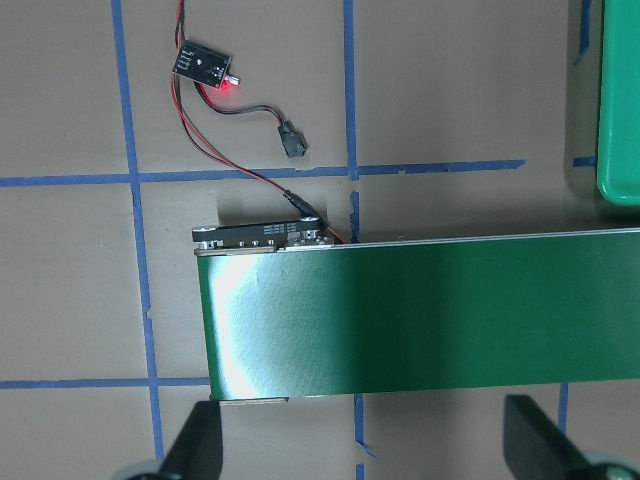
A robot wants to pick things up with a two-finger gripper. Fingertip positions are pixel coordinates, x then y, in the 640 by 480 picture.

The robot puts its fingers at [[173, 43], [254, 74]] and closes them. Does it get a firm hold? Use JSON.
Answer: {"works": true}

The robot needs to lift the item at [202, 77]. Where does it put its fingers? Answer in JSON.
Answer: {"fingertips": [[202, 95], [218, 42]]}

